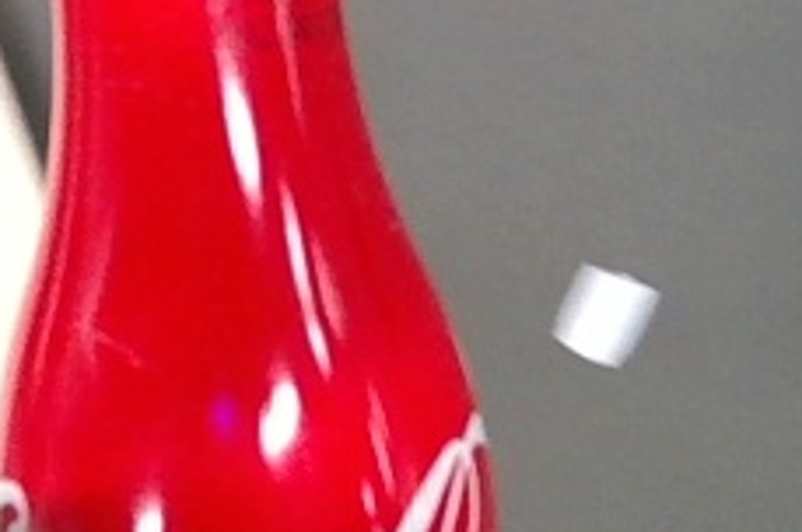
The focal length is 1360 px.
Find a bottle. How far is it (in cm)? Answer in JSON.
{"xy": [239, 516], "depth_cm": 11.5}
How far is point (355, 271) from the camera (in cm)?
12.2
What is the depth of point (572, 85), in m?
0.411
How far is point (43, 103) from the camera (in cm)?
41.9
